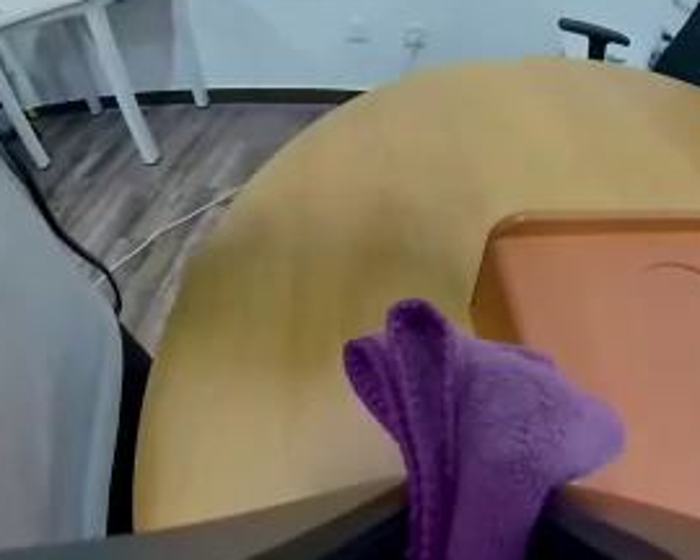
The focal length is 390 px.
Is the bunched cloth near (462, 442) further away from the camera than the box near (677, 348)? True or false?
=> false
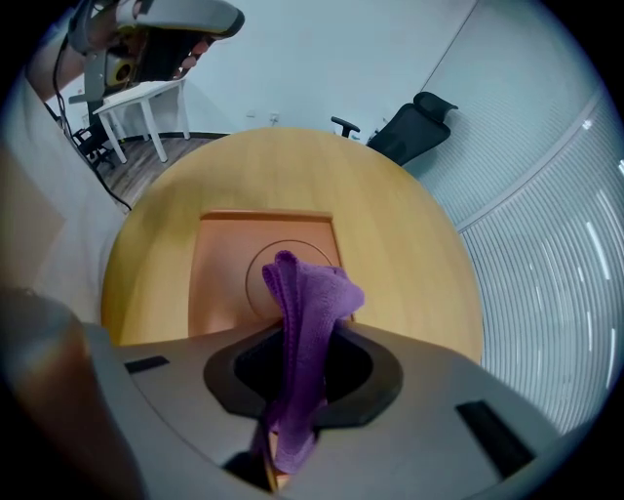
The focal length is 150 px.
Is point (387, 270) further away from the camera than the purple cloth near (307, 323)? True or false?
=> true
